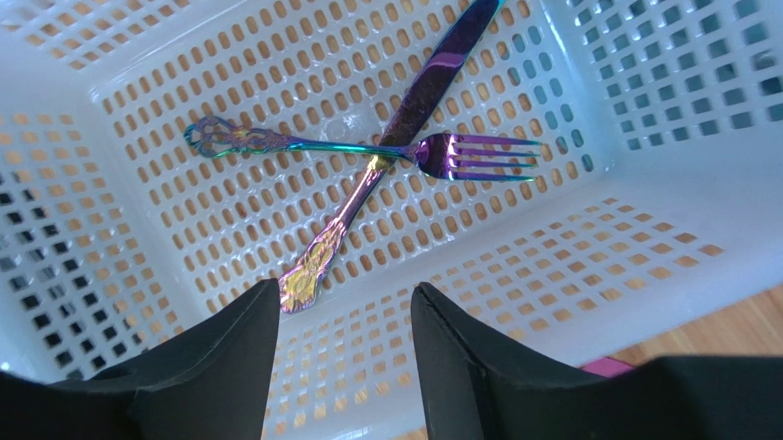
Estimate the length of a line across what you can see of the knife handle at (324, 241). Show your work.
Real size ≈ 11.3 cm
Endpoints: (284, 312), (372, 158)
Size in the image = √((372 - 284)² + (312 - 158)²) = 177 px
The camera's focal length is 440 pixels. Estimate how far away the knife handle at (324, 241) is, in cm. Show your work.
Depth = focal length · real size / size in the image = 440 · 11.3 / 177 = 28.1 cm
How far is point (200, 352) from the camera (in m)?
0.088
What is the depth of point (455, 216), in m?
0.270
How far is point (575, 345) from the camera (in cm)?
16.5
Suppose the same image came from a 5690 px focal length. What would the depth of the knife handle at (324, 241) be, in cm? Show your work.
Depth = focal length · real size / size in the image = 5690 · 11.3 / 177 = 363.3 cm
